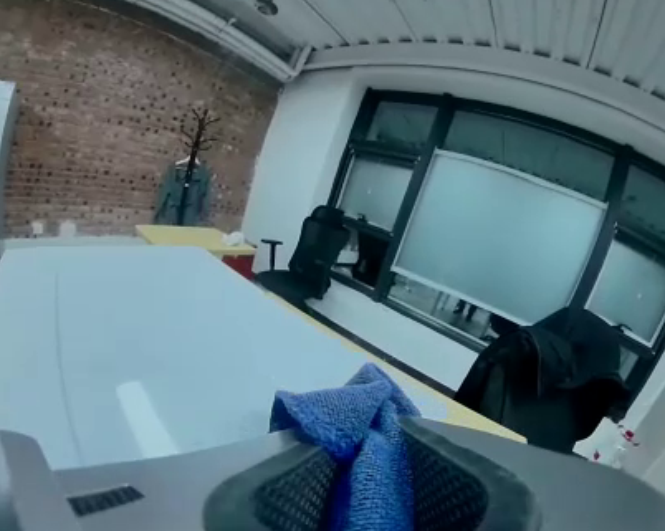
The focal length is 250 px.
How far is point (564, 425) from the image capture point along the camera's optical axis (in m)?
0.522

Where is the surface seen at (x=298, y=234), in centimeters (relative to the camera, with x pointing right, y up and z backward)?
(-37.8, 35.0, -281.3)

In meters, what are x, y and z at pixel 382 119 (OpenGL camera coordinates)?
(0.529, 1.695, -2.682)

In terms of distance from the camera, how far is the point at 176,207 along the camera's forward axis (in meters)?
2.495

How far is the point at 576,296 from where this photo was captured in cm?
143.2

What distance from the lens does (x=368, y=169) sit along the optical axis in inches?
106.28

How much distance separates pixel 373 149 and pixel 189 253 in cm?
260.9

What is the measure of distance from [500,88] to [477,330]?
2.228 meters

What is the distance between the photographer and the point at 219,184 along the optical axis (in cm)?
298.3

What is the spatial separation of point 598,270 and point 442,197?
5.019 ft

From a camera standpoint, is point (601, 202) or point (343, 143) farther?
point (343, 143)

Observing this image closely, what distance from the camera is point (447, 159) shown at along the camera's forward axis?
2204mm

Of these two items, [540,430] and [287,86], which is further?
[287,86]

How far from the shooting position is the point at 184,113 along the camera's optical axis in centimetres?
235.1

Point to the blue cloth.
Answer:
(358, 523)

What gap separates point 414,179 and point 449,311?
1.350 meters

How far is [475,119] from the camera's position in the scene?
2.093 m

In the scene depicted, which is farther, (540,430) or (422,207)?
(422,207)
